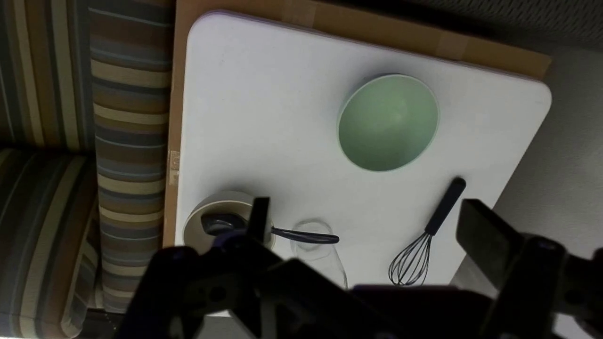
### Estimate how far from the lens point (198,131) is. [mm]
The camera is 546 millimeters from point (198,131).

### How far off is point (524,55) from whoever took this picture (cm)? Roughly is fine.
Approximately 58 centimeters.

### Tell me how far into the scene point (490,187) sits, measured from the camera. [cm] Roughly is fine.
About 66 centimeters.

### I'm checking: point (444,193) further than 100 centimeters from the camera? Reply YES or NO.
NO

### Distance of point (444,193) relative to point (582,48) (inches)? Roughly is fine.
16 inches or so.

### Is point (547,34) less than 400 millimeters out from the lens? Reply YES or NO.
NO

